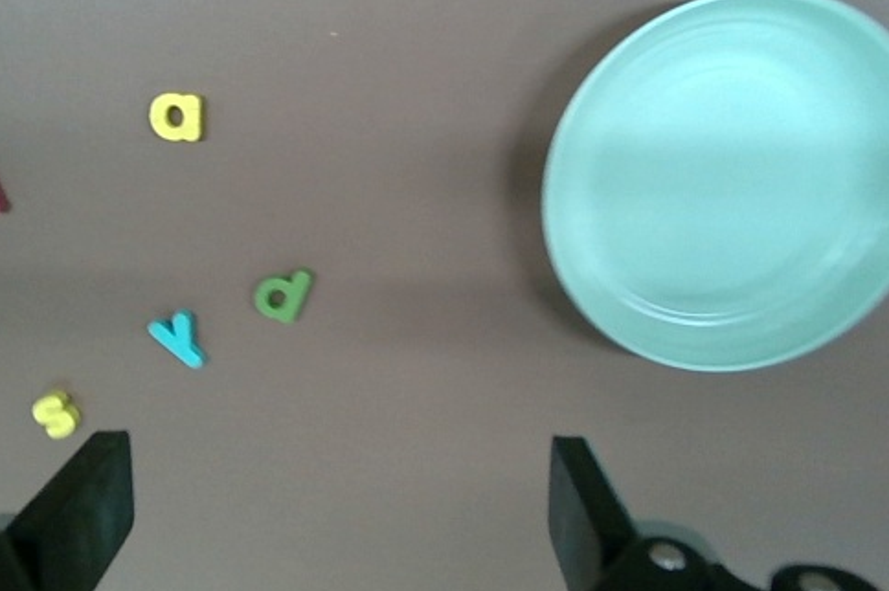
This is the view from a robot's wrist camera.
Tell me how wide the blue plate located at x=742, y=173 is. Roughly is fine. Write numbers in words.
Twenty centimetres.
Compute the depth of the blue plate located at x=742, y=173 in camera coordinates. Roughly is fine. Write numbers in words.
Thirty-eight centimetres.
